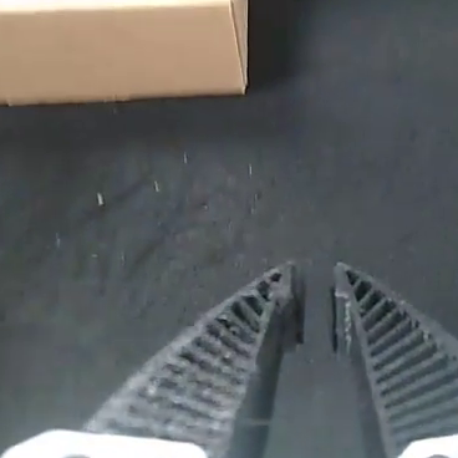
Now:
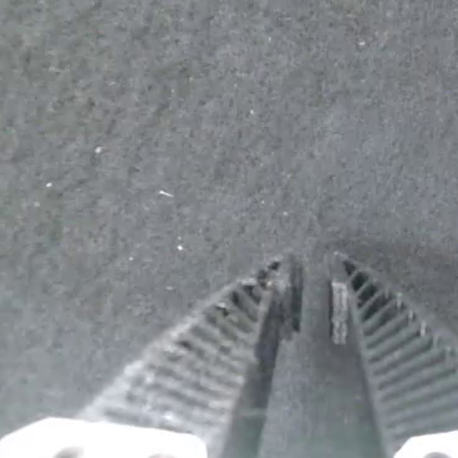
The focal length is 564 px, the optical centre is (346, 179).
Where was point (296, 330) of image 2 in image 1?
moved
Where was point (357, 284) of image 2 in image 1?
on the gripper
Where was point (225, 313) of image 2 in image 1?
on the gripper
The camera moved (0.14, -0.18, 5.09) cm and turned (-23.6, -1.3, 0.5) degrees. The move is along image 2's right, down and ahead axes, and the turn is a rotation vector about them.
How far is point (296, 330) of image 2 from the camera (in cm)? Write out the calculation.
Same point in image 1: it moved, so can't triangulate
Depth by eye ≈ 12.7 cm
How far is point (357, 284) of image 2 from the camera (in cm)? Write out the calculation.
Same point in image 1: it moves with the camera, so can't triangulate
Depth by eye ≈ 12.2 cm
